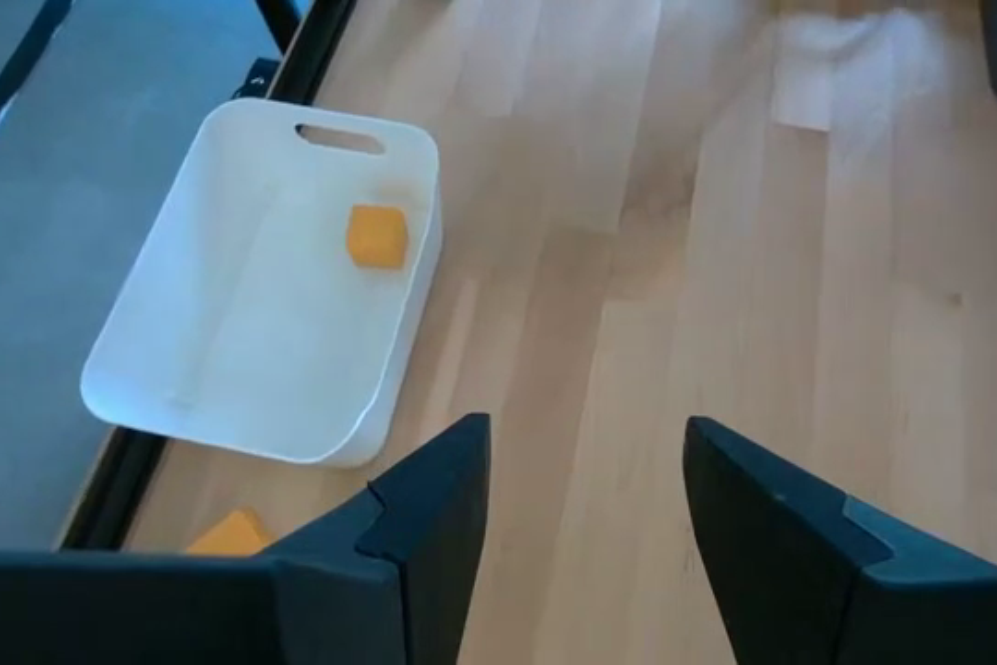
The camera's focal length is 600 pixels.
Q1. Looking at the image, is the white bin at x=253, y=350 situated on the gripper's left or right?
A1. Left, as far as I can tell.

